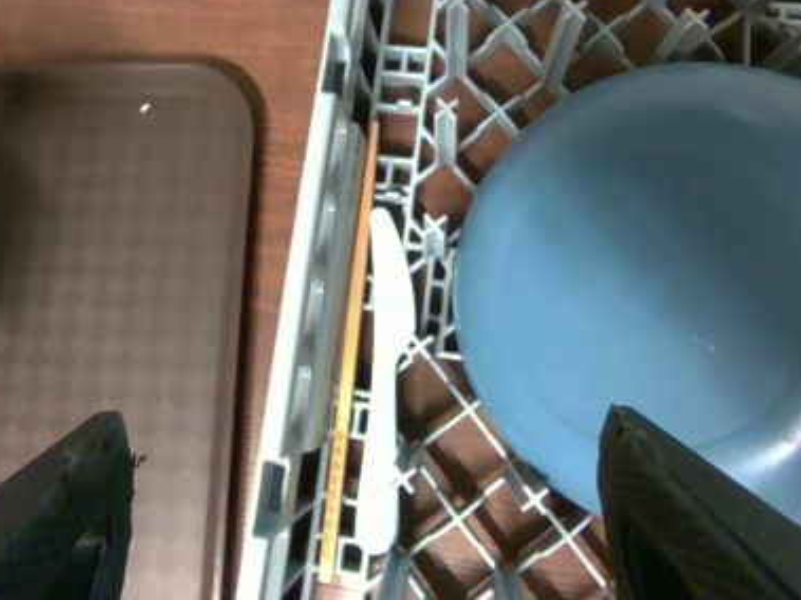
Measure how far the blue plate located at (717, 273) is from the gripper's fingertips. My estimate: 18.7 centimeters.
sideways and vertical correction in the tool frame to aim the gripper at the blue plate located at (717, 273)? It's 12.0 centimeters to the right and 4.5 centimeters down in the gripper's frame.
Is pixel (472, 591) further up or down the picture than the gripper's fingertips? In the picture, pixel (472, 591) appears further down.
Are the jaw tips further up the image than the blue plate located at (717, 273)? No.
